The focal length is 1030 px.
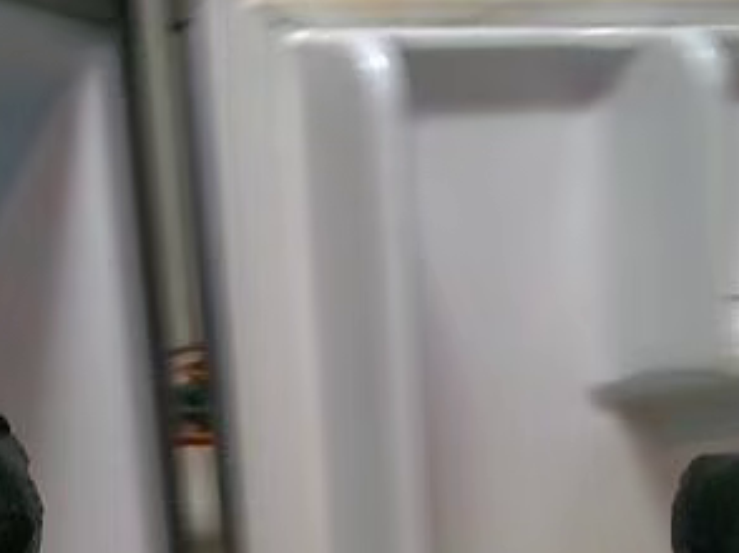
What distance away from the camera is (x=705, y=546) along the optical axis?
0.320 ft

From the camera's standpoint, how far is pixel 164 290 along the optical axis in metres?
0.428

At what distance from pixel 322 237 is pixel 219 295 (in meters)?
0.049

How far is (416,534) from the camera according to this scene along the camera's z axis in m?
0.367

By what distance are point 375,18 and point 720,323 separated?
0.580 feet

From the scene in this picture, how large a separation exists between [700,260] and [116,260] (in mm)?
233

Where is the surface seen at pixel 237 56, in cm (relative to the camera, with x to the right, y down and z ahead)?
(-5.2, -8.4, 40.1)

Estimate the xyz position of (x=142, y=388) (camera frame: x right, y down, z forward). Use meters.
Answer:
(-0.097, 0.048, 0.427)

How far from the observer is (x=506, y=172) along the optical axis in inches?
16.92

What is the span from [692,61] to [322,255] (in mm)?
157

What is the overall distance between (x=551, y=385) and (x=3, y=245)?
0.812ft

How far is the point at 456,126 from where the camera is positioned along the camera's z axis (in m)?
0.423

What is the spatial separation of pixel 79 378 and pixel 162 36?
0.148 meters

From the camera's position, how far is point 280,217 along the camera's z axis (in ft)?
1.324

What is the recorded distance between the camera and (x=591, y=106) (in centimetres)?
42.8

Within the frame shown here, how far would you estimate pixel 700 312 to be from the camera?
407 mm

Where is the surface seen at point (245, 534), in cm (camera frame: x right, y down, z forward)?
(-5.2, 10.7, 41.3)

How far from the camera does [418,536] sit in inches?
14.47
